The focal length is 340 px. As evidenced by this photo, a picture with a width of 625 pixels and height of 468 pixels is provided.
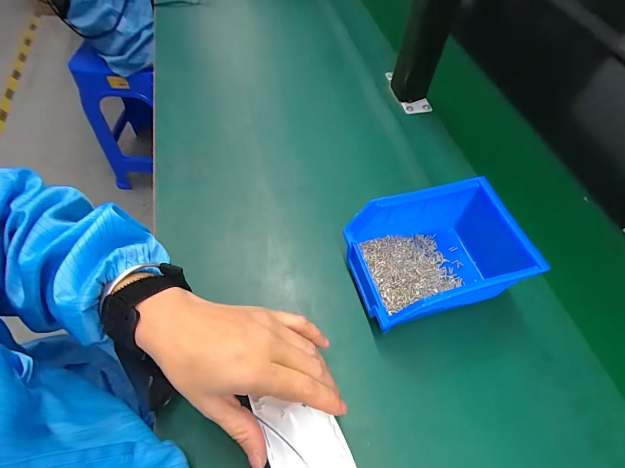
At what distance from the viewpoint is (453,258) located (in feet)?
1.172

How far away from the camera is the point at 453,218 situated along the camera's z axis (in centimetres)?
35.9

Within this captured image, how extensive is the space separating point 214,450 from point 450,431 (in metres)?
0.196

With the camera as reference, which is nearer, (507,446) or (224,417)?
(224,417)

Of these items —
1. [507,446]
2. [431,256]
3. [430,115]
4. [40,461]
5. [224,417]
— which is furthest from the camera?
[430,115]

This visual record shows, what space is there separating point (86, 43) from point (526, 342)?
1.173m

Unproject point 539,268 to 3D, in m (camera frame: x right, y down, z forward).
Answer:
(0.185, 0.029, 0.276)

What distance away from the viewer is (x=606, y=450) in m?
0.262

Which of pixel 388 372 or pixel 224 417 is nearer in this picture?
pixel 224 417

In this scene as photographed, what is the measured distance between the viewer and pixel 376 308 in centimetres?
29.1

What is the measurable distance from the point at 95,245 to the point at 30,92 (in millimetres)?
1735

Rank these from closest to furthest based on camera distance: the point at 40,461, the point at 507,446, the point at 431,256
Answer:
the point at 40,461
the point at 507,446
the point at 431,256

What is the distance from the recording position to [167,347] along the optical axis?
0.719 ft

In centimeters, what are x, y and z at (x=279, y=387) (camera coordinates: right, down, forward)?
(-2.1, 9.7, 21.0)

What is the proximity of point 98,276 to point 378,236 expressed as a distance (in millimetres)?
247

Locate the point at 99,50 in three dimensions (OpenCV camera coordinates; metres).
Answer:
(-0.570, -0.488, 0.939)

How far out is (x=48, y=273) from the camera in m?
0.265

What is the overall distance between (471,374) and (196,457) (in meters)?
0.245

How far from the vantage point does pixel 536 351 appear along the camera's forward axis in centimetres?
30.8

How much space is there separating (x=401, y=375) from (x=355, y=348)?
0.047 m

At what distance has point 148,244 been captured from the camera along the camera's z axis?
0.295 m

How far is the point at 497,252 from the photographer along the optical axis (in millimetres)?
338

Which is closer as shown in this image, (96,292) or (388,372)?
(96,292)
